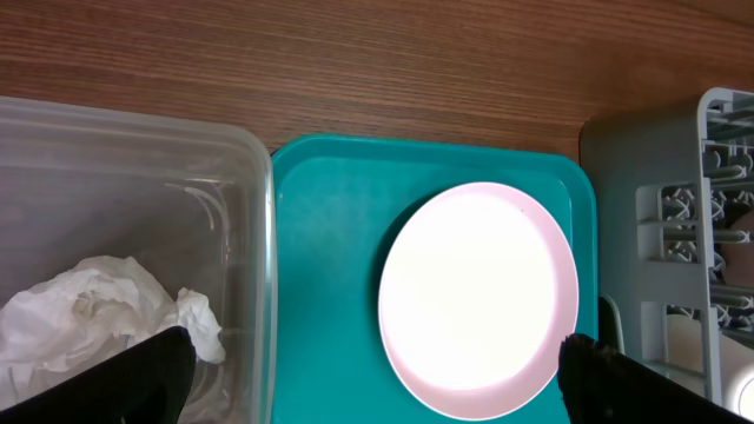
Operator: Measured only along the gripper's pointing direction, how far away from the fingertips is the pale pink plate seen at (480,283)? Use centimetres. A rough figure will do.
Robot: 19 cm.
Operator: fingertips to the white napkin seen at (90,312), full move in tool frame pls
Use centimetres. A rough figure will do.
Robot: 15 cm left / 6 cm down / 8 cm forward.
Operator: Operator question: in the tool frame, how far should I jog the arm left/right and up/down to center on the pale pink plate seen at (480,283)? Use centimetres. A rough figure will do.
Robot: 9 cm right / 12 cm down.
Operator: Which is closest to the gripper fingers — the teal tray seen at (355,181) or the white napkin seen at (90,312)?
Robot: The white napkin.
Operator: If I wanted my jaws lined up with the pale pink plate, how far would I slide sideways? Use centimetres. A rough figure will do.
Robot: 9 cm right.
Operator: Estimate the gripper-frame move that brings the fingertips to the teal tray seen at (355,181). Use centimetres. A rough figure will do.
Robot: 2 cm left / 4 cm down / 21 cm forward.
